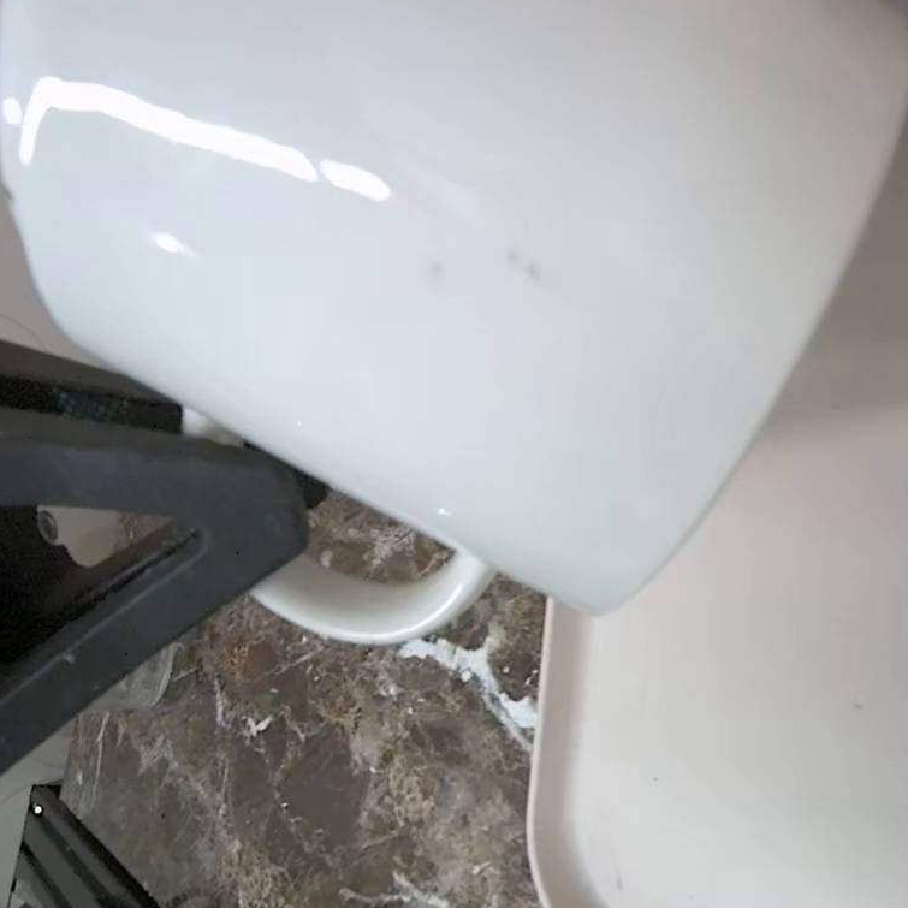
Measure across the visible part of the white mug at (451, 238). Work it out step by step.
Actual size: about 8.6 cm
Edges: (22, 238), (856, 238)
Apparent size = 856 - 22 = 834 px
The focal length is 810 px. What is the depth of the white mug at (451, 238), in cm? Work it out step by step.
Distance from the camera = focal length * actual size / apparent size = 810 * 8.6 / 834 = 8.4 cm
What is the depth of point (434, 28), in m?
0.075
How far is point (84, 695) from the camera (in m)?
0.132
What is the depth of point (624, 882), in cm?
22.7
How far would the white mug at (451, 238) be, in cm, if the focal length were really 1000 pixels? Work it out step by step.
Distance from the camera = focal length * actual size / apparent size = 1000 * 8.6 / 834 = 10.3 cm
